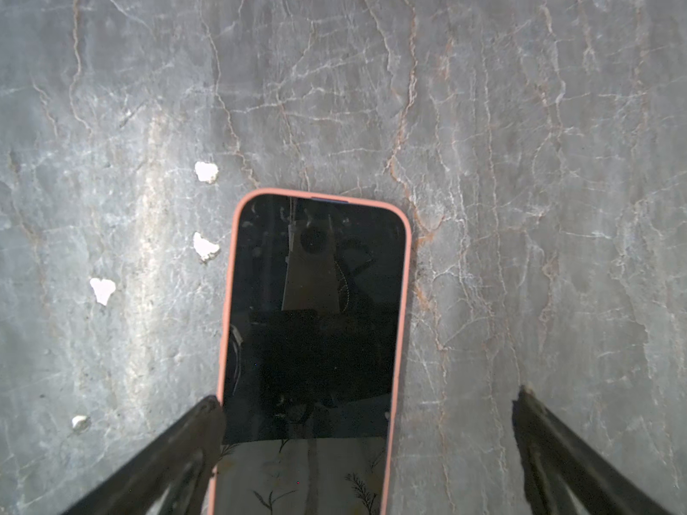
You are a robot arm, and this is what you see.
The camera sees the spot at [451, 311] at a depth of 14.2 centimeters.
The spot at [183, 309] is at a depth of 12.9 centimeters.
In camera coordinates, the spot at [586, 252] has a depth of 14.9 centimeters.
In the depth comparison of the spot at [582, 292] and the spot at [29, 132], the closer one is the spot at [29, 132].
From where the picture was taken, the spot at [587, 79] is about 14.4 centimeters away.
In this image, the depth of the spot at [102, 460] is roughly 12.8 centimeters.
